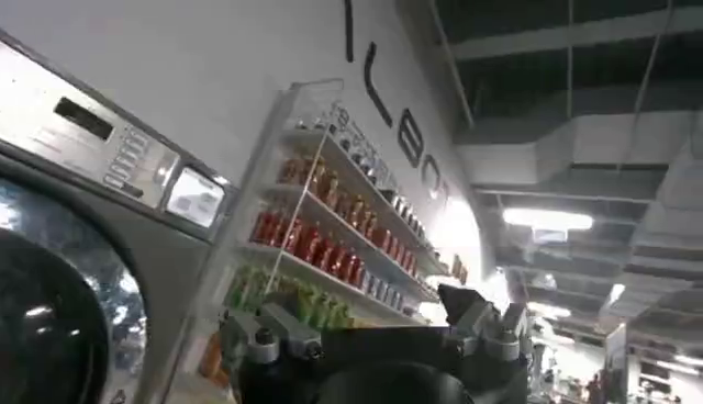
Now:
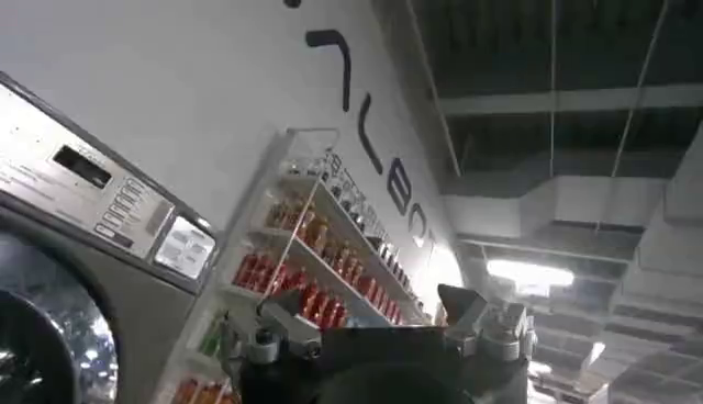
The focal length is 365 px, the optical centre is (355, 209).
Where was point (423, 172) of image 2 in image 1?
[434, 122]
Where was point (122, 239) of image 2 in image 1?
[131, 190]
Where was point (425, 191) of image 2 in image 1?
[437, 141]
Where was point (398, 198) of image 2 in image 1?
[409, 150]
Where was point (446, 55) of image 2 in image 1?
out of view
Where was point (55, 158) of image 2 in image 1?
[56, 110]
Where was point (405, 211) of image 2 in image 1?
[418, 163]
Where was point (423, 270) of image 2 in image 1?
[438, 222]
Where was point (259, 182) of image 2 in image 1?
[268, 140]
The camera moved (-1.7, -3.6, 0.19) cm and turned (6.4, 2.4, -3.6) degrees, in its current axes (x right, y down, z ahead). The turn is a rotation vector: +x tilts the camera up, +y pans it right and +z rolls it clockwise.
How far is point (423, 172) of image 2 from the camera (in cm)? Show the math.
Match in image 1: (434, 122)
Lens distortion: small
With the camera's turn undone = (434, 122) rotated by (-6.4, -2.4, 3.6) degrees = (421, 169)
Shift in y = 169 - 172 = -3 px, too small to triangulate
Depth ≈ 446.8 cm
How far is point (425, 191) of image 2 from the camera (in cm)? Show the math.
Match in image 1: (437, 141)
Lens distortion: small
With the camera's turn undone = (437, 141) rotated by (-6.4, -2.4, 3.6) degrees = (423, 188)
Shift in y = 188 - 191 = -3 px, too small to triangulate
Depth ≈ 463.4 cm
